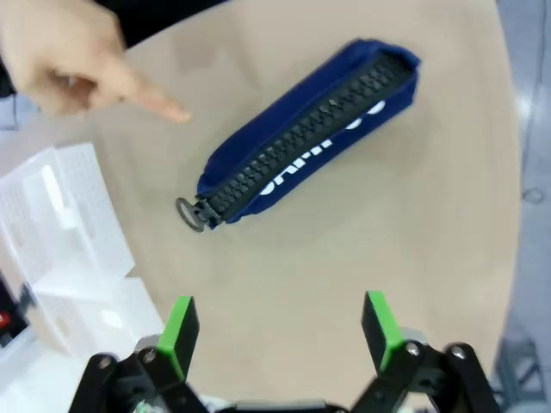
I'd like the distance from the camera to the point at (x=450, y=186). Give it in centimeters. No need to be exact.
It's 27 centimeters away.
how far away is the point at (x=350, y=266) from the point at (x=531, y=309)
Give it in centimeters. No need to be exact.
Around 151 centimeters.
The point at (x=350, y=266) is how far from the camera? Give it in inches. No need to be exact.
I'd estimate 13 inches.
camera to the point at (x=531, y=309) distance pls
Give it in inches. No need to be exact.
Somewhere near 45 inches.
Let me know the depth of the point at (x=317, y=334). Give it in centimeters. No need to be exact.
39 centimeters from the camera.
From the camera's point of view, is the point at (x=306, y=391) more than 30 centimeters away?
Yes
